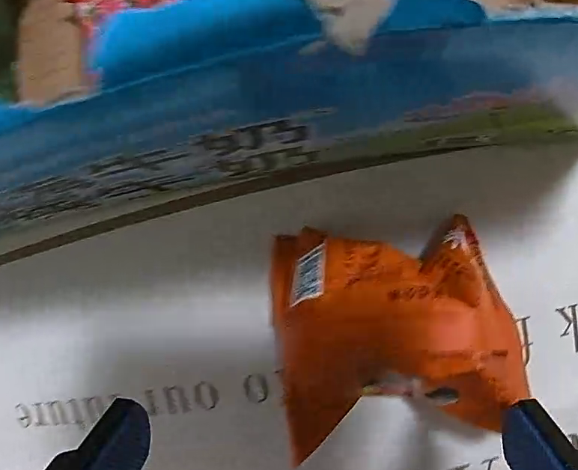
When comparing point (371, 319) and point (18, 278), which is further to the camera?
point (18, 278)

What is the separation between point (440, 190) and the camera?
0.494ft

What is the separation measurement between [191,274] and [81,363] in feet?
0.196

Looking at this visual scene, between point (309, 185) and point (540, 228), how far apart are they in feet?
0.269

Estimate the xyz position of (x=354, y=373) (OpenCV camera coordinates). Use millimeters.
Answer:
(18, 37, 121)

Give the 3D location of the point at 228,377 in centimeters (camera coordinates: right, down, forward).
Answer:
(-2.2, 4.9, 15.7)

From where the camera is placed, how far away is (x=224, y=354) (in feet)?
0.517

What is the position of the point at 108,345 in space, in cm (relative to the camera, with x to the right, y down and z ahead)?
(-6.9, 4.0, 16.4)

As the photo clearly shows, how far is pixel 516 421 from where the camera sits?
0.312 feet

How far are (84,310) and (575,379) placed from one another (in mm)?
186

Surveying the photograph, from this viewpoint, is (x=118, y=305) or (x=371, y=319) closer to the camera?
(x=371, y=319)

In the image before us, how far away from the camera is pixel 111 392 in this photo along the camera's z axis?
0.534 feet

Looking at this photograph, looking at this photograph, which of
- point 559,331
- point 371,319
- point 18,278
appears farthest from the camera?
point 18,278

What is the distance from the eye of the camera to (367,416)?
0.492 feet

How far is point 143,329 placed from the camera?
162 millimetres

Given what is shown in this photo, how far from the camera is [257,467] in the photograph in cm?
15.4

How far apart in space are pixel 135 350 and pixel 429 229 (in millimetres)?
113

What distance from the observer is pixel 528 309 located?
0.474 ft

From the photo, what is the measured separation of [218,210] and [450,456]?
120 mm

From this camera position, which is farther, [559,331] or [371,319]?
[559,331]

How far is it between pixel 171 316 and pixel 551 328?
0.135 meters

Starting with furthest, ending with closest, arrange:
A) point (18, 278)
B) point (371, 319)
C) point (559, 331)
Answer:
point (18, 278)
point (559, 331)
point (371, 319)

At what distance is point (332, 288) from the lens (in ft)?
0.409
